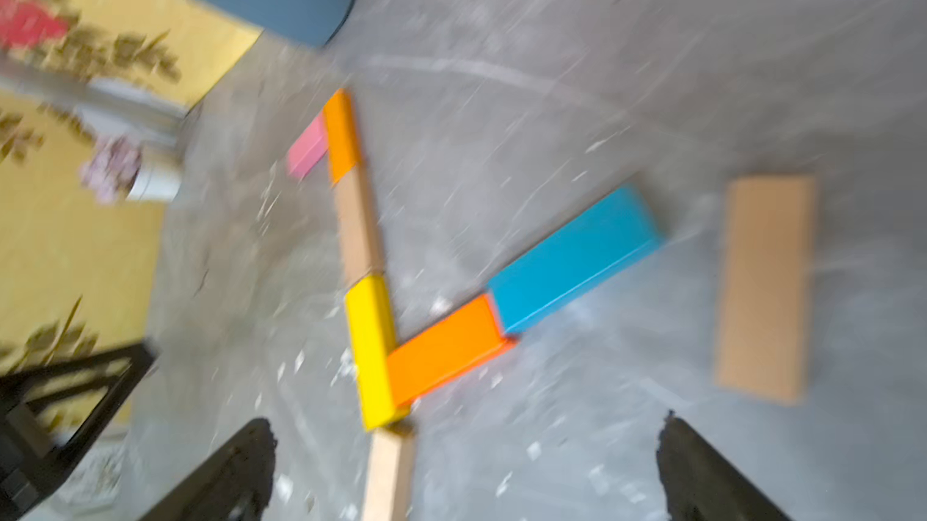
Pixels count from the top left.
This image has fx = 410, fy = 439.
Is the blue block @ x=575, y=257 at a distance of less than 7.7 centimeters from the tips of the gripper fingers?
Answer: No.
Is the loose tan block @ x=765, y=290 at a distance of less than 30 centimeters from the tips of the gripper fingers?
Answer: Yes.
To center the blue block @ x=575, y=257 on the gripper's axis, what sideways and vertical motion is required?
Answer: 5.6 centimeters right and 2.2 centimeters down.
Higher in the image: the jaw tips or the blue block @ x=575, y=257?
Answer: The blue block @ x=575, y=257.
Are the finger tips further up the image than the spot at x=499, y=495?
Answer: Yes.
